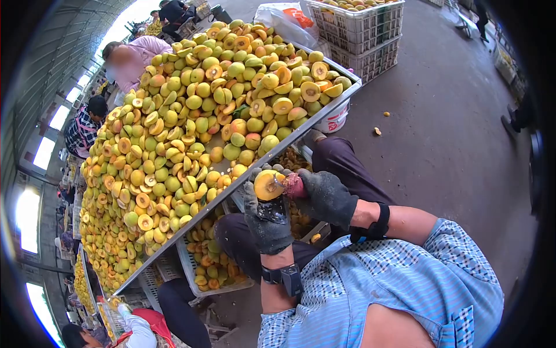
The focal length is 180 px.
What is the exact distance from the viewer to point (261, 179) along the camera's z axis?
32.5 cm

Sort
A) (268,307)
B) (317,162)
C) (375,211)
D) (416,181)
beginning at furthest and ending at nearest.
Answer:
(416,181), (317,162), (268,307), (375,211)

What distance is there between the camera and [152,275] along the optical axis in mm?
933

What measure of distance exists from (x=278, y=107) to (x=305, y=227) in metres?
0.477

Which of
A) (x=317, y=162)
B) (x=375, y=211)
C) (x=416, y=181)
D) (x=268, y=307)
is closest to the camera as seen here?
(x=375, y=211)

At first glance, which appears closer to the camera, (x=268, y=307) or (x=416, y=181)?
(x=268, y=307)

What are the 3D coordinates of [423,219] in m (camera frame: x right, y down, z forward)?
(0.276, 0.079, 0.230)

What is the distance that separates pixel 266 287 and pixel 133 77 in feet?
4.940

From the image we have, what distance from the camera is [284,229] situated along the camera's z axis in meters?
0.315

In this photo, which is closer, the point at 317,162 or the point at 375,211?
the point at 375,211

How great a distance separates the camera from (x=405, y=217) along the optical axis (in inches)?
9.64

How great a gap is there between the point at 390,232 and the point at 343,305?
0.153m

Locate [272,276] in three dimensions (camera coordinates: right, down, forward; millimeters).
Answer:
(2, 193, 303)

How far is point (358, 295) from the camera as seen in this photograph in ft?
0.598

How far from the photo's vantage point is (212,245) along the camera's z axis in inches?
26.72

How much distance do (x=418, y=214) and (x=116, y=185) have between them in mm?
946

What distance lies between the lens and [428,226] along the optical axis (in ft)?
0.717

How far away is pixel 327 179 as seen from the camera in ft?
0.972

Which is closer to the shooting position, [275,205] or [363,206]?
[363,206]

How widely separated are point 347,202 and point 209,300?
3.346ft

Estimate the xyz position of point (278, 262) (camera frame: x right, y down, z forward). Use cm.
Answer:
(1.2, 16.6, 31.3)

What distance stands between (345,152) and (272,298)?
39.8cm

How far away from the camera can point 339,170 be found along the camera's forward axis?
43.6 centimetres
